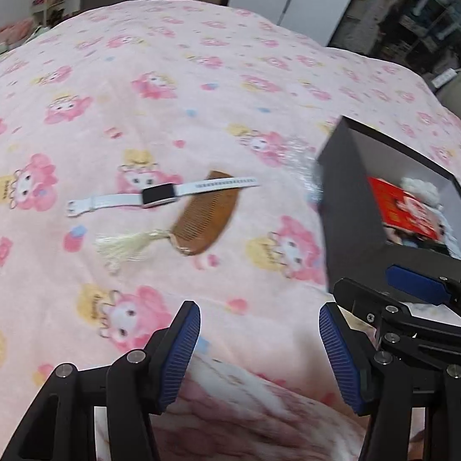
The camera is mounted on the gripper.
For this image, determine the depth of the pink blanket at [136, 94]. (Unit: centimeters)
33.9 centimeters
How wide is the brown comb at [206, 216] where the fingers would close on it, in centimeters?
5.1 centimeters
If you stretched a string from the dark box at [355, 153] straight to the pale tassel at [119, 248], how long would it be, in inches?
11.6 inches
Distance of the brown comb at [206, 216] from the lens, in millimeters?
289 millimeters
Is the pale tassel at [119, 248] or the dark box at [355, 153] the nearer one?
the pale tassel
